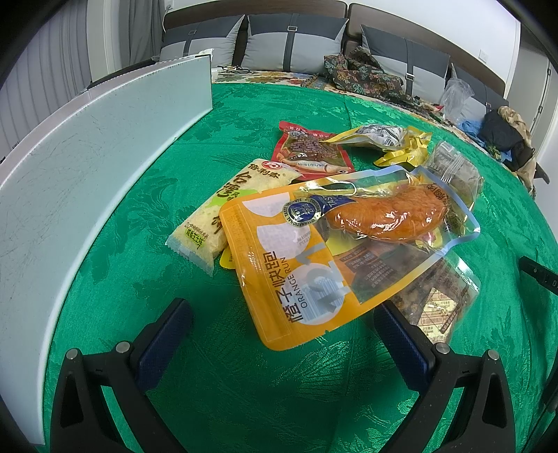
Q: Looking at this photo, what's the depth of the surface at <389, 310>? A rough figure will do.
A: The surface at <389, 310> sits about 91 mm away.
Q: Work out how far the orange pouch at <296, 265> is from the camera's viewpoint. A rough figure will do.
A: Estimated at 103 mm.
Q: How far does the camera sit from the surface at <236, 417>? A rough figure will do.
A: Roughly 76 mm from the viewpoint.
